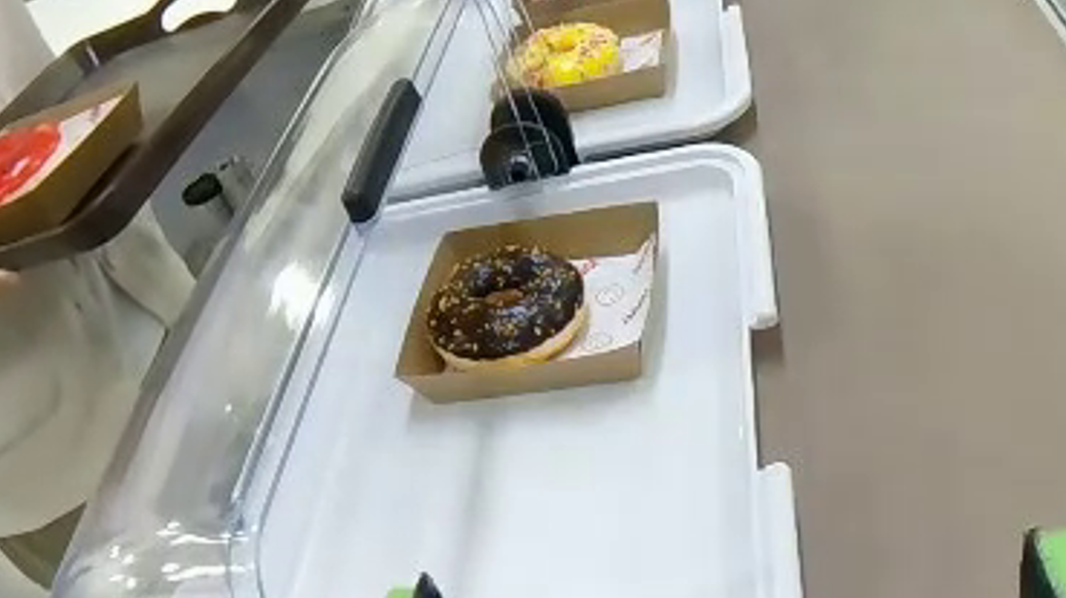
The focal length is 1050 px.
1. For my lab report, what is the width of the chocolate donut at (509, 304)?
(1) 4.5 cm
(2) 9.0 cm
(2) 9.0 cm
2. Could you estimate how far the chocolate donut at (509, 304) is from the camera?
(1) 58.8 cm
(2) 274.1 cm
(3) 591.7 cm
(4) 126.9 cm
(1) 58.8 cm
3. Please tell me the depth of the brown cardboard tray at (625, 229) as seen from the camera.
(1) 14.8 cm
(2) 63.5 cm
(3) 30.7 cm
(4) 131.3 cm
(2) 63.5 cm
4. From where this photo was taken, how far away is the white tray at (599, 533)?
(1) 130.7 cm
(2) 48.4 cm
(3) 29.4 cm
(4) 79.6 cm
(2) 48.4 cm
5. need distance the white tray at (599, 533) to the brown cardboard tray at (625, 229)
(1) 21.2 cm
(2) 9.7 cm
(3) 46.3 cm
(1) 21.2 cm
